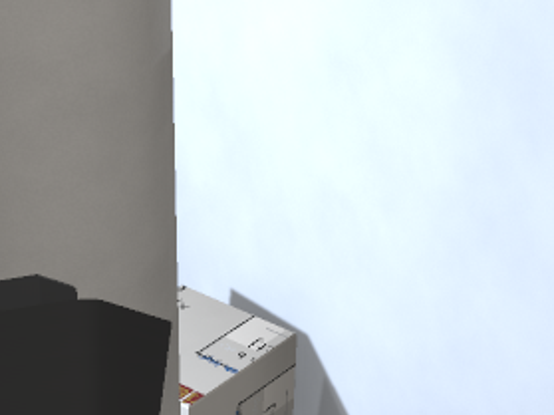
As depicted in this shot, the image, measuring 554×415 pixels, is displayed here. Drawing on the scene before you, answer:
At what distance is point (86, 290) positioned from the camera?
17.56 inches

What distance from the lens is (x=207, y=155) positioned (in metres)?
0.80

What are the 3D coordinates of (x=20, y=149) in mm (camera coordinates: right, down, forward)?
(-63, -14, 414)

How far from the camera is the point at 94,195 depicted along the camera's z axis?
1.401 ft

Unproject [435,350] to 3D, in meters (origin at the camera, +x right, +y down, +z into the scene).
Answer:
(0.063, 0.057, 0.683)

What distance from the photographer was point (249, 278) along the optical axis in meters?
0.80

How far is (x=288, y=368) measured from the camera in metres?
0.76

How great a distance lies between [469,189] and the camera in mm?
639

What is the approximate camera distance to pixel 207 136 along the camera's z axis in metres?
0.80

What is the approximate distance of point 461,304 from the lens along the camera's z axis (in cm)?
66.1

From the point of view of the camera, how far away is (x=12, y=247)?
0.43 meters
